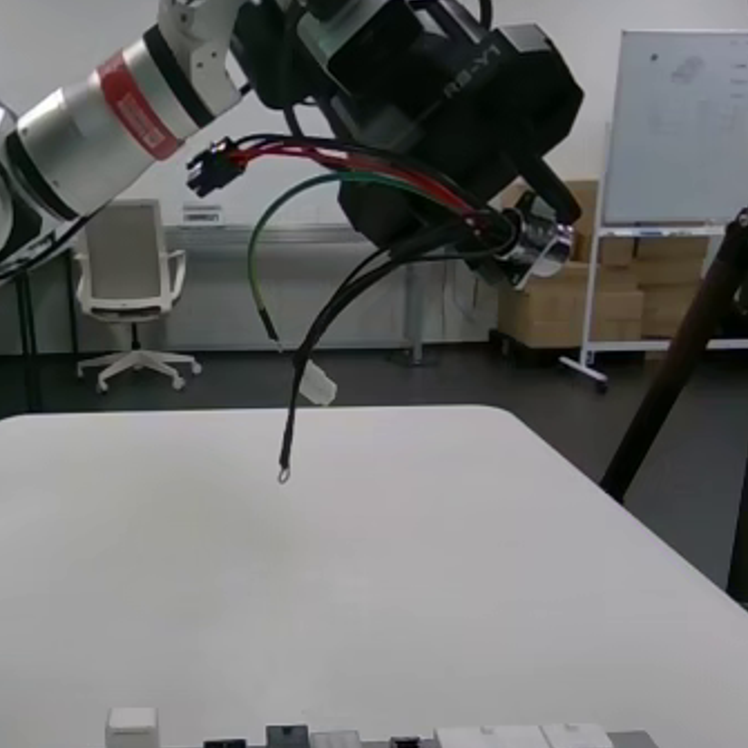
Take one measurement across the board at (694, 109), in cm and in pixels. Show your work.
Real size ≈ 84.1 cm
Endpoints: (694, 32), (694, 222)
Size in the image = 222 - 32 = 190 px
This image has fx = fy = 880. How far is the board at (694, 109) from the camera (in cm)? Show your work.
Depth = focal length × real size / size in the image = 880 × 84.1 / 190 = 389.5 cm
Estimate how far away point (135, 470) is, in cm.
100.3
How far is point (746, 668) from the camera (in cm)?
58.6
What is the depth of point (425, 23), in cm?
39.2
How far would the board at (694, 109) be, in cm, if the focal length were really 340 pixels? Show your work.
Depth = focal length × real size / size in the image = 340 × 84.1 / 190 = 150.5 cm
